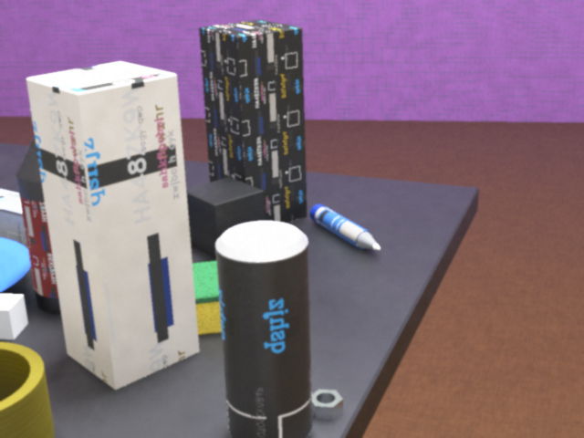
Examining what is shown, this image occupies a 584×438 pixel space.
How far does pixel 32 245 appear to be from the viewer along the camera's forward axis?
0.668 metres

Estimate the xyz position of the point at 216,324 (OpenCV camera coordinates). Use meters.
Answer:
(-0.058, 0.081, 0.640)

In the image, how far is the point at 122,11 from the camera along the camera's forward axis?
392.5 centimetres

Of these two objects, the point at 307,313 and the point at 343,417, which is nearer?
the point at 307,313

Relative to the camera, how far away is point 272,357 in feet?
1.560

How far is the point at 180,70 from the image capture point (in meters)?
3.988

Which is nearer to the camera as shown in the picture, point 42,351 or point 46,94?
point 46,94

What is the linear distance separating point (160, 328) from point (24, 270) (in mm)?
191

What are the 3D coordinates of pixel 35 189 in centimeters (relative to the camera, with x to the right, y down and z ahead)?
(-19.9, -2.3, 64.3)

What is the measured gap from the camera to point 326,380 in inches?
22.73

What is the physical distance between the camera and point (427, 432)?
166.5 centimetres

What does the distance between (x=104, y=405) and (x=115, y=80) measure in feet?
0.707

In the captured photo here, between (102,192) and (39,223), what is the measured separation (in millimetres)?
150

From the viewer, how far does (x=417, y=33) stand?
12.299 feet

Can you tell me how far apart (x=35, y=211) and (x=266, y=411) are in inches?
10.80

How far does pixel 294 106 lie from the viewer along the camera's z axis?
2.683ft

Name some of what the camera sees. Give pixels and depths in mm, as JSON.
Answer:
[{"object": "nut", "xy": [327, 404], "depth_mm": 533}, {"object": "box", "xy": [117, 216], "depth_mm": 539}]

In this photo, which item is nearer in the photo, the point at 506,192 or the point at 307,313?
the point at 307,313
